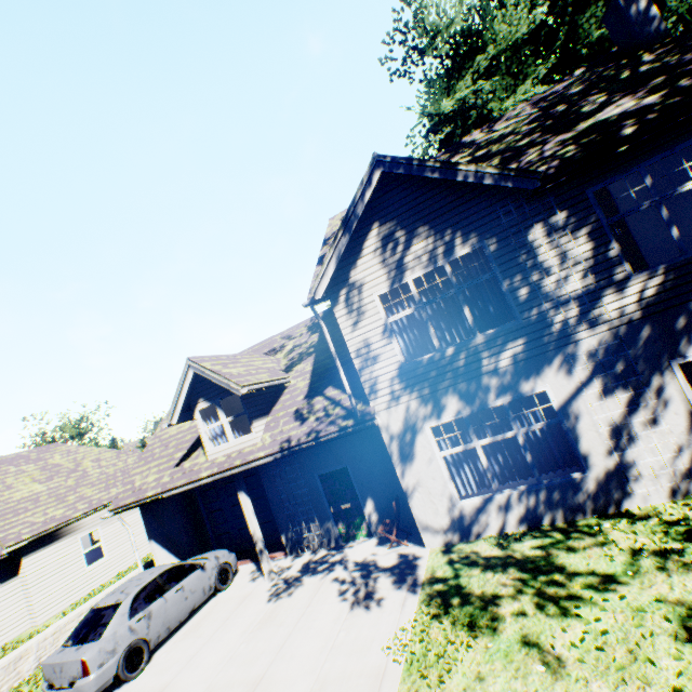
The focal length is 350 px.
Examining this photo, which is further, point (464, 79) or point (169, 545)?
point (464, 79)

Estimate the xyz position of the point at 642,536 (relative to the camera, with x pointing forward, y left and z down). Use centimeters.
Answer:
(616, -528, 340)

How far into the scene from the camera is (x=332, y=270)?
8.73 m

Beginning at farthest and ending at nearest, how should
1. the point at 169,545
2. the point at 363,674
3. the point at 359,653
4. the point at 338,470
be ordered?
the point at 169,545 > the point at 338,470 > the point at 359,653 > the point at 363,674

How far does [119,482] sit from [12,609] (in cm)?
627

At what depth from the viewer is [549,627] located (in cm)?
509

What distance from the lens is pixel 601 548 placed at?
626 cm

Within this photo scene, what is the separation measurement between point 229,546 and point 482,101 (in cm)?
3419

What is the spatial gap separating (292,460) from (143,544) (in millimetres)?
13865

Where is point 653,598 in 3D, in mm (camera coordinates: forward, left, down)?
(4918, -4372, 3589)

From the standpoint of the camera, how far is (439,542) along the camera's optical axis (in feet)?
27.5

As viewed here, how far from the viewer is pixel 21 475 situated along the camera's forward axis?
18.0 meters

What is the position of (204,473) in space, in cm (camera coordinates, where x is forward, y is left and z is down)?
(1073, 438, 394)

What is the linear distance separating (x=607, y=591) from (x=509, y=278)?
584cm

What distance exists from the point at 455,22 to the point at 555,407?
36076 mm

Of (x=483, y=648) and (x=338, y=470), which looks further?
(x=338, y=470)

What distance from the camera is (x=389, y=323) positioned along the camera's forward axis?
361 inches

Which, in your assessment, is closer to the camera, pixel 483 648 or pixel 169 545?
pixel 483 648

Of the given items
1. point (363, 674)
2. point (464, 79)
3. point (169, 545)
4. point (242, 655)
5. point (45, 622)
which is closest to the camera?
point (363, 674)

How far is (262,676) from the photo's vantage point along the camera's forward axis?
6359mm

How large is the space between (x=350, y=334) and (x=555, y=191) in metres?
5.56

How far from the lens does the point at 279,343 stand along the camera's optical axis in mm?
14984

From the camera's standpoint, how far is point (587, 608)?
5.17m
